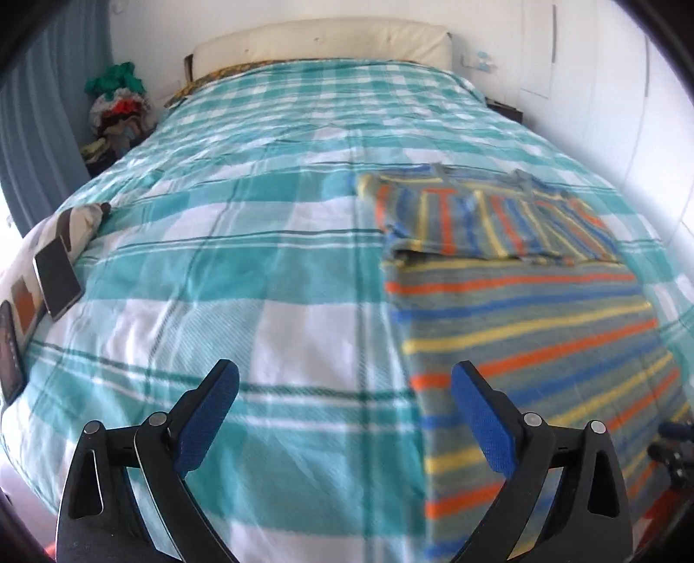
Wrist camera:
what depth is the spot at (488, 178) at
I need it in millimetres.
343 millimetres or so.

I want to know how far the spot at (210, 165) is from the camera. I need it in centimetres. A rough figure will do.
Approximately 45 centimetres.

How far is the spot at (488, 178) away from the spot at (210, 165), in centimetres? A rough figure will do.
That's roughly 51 centimetres.

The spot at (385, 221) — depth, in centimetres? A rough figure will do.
It's about 26 centimetres away.

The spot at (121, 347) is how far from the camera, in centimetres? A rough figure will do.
18 centimetres or so.

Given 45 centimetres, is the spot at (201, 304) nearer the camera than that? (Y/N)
Y

